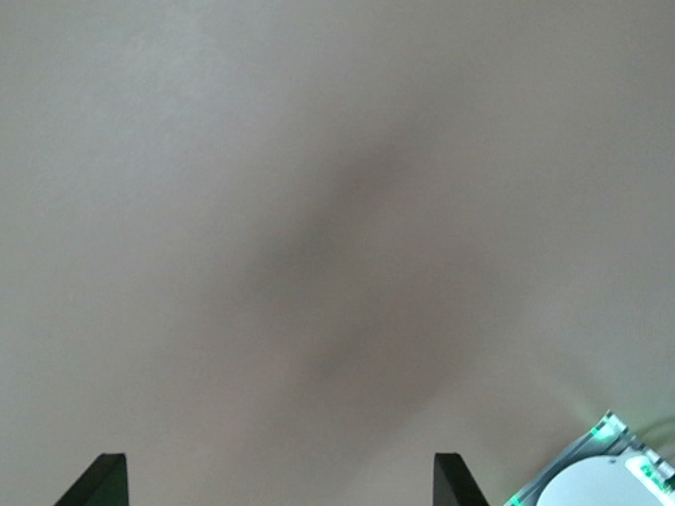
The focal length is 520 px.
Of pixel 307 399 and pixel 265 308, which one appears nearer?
pixel 265 308

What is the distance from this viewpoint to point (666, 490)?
0.61 meters

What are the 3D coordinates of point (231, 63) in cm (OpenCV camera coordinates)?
(-9.4, -16.6, 45.5)

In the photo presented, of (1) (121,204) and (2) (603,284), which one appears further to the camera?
(2) (603,284)

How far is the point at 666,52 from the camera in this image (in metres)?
0.53

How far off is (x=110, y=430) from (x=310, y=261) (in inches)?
10.89

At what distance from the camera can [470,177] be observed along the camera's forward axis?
20.64 inches

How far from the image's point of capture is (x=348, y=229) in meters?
0.52

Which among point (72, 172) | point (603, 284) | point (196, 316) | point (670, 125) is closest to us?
point (72, 172)

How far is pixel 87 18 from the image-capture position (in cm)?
42.5

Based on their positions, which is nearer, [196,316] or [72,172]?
[72,172]

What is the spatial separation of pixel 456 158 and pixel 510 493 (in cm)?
42.7

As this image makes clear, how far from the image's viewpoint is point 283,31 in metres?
0.46

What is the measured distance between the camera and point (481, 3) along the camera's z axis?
48.0 centimetres

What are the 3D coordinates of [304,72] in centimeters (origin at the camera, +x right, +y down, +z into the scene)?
(-3.0, -16.2, 46.8)

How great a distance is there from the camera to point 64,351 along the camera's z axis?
1.634 feet

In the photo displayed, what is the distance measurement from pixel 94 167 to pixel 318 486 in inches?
16.62

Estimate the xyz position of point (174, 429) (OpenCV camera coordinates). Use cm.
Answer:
(-17.4, 18.9, 54.3)

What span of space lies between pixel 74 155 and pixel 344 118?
24.6cm

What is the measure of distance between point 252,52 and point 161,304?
252 millimetres

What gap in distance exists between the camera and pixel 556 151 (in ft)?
1.75

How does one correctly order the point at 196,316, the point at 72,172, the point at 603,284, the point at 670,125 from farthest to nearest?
the point at 603,284, the point at 670,125, the point at 196,316, the point at 72,172

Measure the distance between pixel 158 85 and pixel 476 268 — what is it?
0.36 m
